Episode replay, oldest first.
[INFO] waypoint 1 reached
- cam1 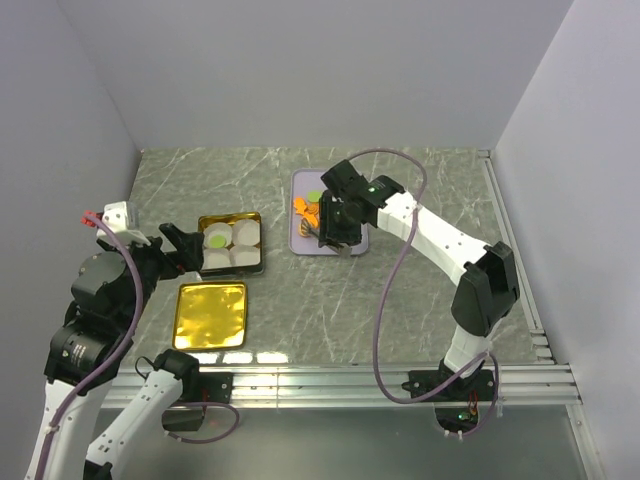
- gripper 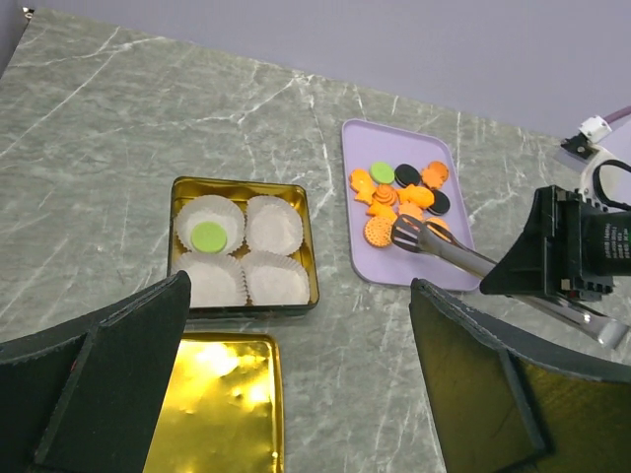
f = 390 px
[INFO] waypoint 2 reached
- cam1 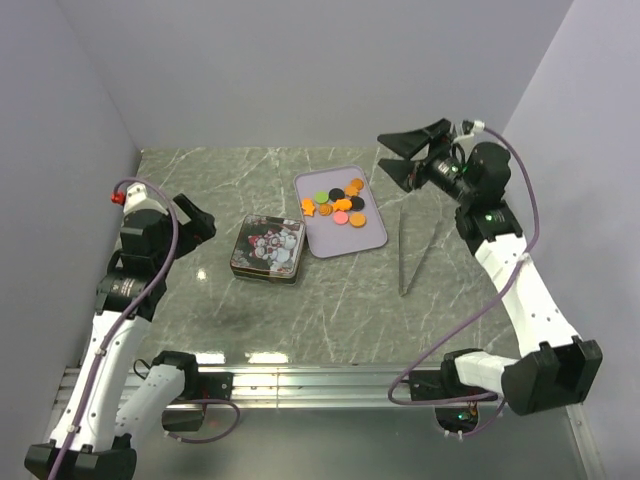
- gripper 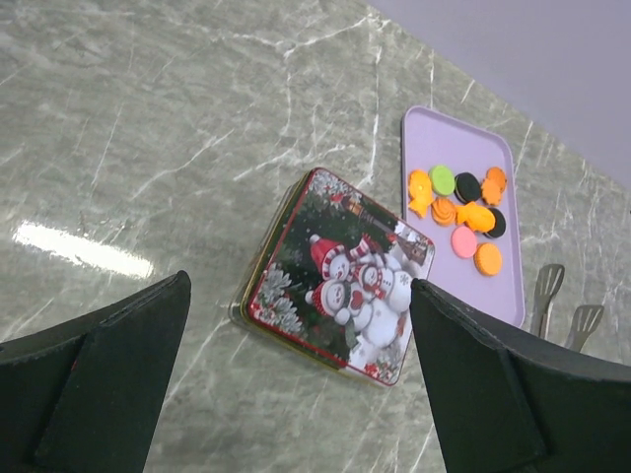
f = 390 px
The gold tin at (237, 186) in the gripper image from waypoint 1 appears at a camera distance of 0.505 meters.
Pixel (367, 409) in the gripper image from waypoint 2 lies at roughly 0.430 meters from the camera.
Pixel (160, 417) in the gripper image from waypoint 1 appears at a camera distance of 0.396 meters.
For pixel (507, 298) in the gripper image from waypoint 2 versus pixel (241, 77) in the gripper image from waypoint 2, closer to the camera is pixel (241, 77) in the gripper image from waypoint 2.
